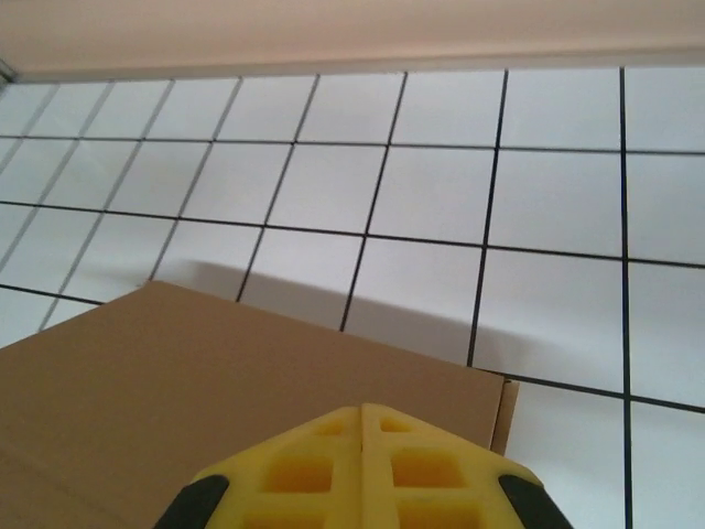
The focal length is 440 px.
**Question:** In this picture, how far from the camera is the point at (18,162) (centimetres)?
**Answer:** 54.9cm

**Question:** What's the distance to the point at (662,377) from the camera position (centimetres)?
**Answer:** 27.8cm

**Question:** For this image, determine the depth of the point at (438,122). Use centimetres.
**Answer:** 41.4cm

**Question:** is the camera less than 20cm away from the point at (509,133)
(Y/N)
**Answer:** N

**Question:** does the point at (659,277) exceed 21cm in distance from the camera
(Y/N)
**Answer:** Y

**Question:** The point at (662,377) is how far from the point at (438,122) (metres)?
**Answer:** 0.276m

